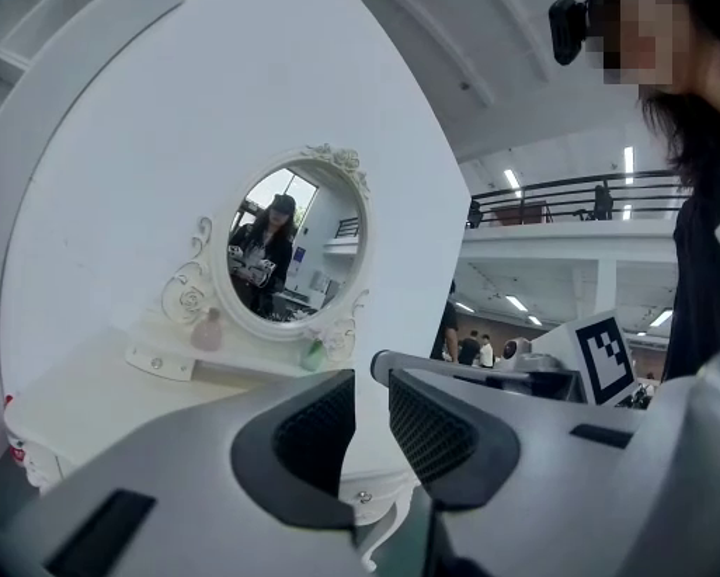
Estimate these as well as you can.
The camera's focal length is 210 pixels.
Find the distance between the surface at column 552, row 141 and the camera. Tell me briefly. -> Close to 2.55 m.
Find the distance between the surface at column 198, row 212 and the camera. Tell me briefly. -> Close to 0.50 m.
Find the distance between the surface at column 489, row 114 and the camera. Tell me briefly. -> Close to 2.91 m.
